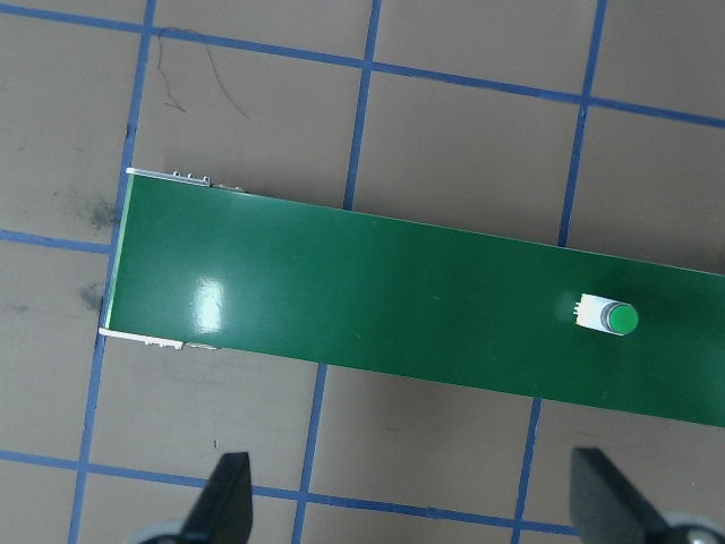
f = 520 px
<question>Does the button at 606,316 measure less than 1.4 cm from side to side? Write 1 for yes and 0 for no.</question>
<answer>0</answer>
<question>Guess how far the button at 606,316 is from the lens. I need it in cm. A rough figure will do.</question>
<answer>47 cm</answer>
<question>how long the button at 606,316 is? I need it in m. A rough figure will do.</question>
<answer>0.06 m</answer>
